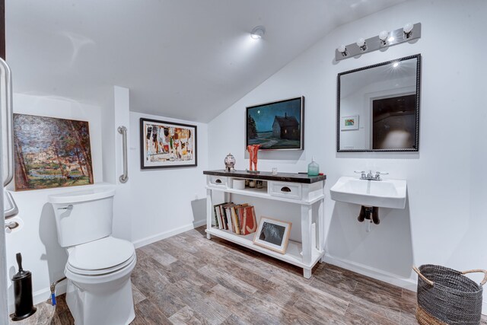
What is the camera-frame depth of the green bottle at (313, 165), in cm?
207.4
